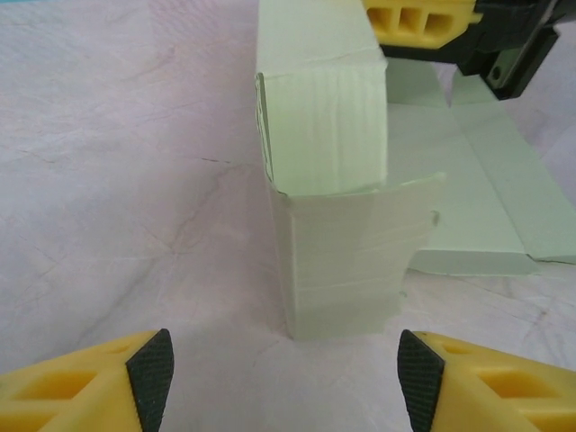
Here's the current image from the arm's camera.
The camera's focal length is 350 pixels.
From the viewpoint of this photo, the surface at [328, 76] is 3.8 in away.
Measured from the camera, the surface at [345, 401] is 5.6 in away.
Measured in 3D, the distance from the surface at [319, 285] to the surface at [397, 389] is 2.7 in.
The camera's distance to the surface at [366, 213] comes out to 3.6 in.
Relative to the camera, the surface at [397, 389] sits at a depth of 5.8 in.
